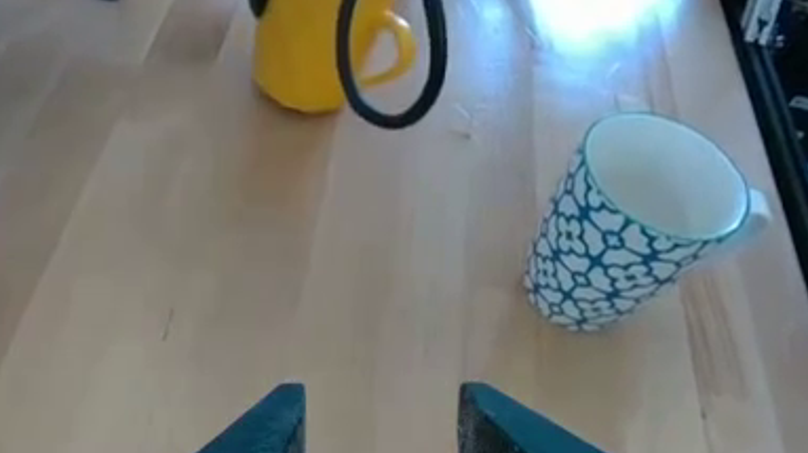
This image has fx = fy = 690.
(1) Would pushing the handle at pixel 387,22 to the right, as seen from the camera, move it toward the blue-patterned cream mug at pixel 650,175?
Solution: Yes.
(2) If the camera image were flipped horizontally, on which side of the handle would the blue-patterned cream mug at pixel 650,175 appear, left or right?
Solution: Left.
